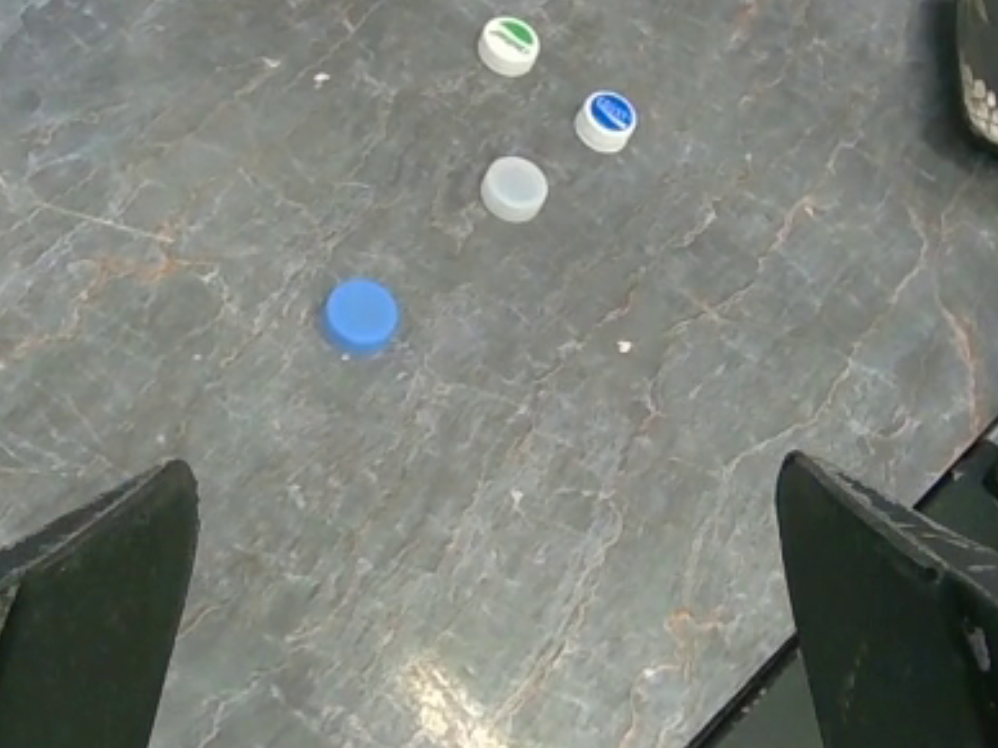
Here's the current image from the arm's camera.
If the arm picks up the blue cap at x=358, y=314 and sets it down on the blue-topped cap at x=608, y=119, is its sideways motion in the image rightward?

yes

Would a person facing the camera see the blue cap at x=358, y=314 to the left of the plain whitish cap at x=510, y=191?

no

